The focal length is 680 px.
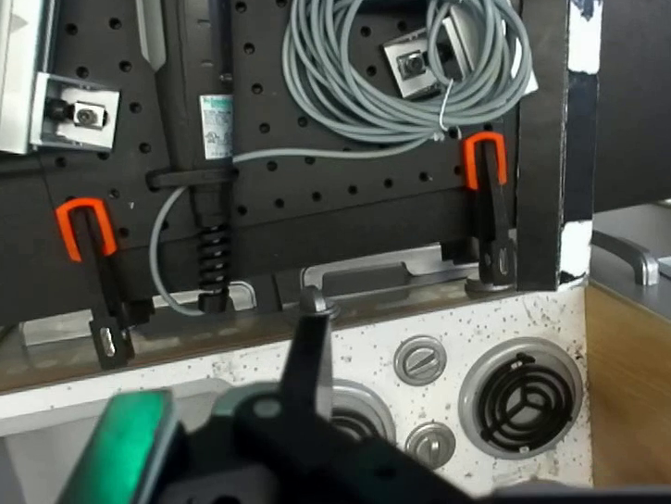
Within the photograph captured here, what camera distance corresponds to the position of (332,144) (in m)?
0.464

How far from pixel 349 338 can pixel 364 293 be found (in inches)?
3.46

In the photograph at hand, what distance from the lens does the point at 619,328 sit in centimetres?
60.7

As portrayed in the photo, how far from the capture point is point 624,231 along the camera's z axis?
0.795 meters

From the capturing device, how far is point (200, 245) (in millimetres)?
452

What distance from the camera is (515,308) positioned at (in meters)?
0.655

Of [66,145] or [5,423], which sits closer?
[66,145]

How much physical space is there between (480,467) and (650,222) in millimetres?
381

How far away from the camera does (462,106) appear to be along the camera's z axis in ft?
1.447

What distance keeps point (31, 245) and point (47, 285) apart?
0.028 meters

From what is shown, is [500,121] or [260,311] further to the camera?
[260,311]

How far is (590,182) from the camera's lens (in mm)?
488

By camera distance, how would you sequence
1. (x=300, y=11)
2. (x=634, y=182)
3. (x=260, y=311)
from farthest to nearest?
(x=260, y=311), (x=634, y=182), (x=300, y=11)

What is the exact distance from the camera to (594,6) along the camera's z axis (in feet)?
1.527

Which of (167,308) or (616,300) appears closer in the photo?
(616,300)

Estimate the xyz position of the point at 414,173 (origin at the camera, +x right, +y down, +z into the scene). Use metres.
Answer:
(0.056, -0.055, 0.477)

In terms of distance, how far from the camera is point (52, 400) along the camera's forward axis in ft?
2.051

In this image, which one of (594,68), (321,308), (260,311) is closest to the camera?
(594,68)

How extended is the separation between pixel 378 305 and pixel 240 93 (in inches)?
11.96

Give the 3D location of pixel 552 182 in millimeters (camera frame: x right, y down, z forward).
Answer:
(158, -50, 480)

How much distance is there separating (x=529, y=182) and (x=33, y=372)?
0.484 meters

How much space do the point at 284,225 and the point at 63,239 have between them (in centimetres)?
14.1

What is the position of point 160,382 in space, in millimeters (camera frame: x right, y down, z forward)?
(-157, 119, 635)
